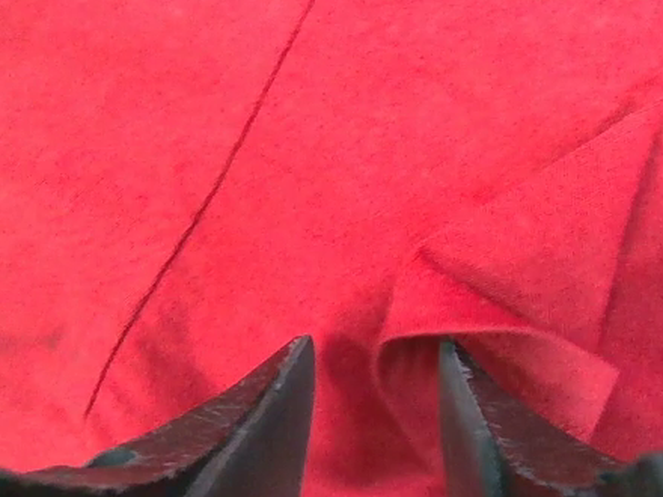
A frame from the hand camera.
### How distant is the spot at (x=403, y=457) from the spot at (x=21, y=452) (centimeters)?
11.5

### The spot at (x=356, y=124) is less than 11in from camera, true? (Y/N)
Y

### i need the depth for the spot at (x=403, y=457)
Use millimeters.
158

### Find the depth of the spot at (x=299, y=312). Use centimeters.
16.5

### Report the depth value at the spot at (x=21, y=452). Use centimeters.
18.5

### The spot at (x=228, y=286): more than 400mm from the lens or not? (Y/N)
N

